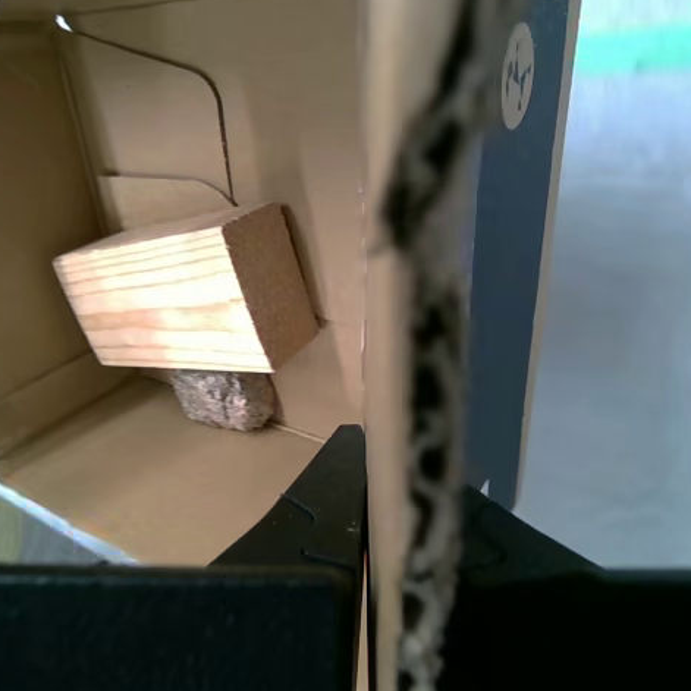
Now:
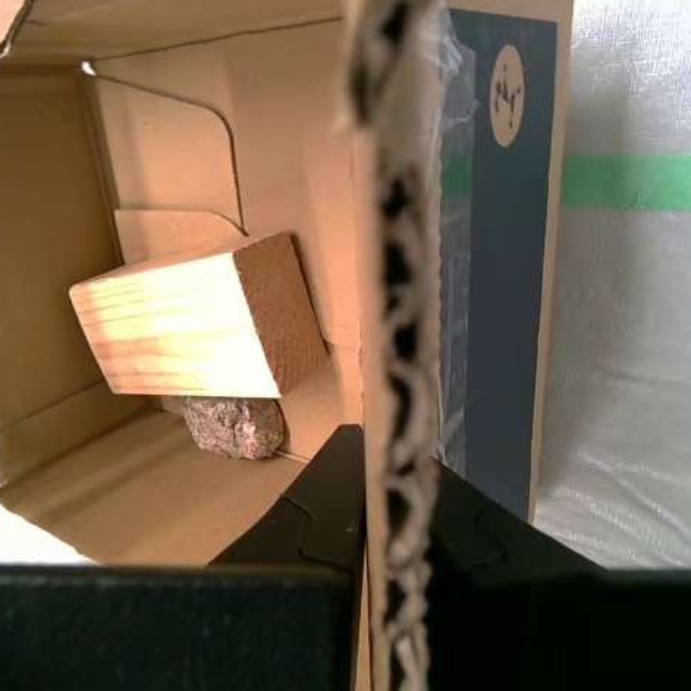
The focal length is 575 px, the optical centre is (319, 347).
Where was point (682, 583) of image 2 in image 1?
on the gripper
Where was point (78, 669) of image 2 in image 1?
on the gripper
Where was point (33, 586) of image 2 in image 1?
on the gripper
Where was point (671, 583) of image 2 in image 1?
on the gripper
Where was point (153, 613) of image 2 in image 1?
on the gripper
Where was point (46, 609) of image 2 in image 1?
on the gripper
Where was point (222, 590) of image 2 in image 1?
on the gripper
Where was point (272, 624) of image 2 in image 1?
on the gripper
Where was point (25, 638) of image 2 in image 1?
on the gripper
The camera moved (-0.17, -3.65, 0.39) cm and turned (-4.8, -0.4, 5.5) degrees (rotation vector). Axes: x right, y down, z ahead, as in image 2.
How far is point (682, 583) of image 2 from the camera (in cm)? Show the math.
Match in image 1: it moves with the camera, so can't triangulate
Estimated depth ≈ 3.6 cm
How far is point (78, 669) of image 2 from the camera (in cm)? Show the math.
Match in image 1: it moves with the camera, so can't triangulate
Estimated depth ≈ 3.8 cm
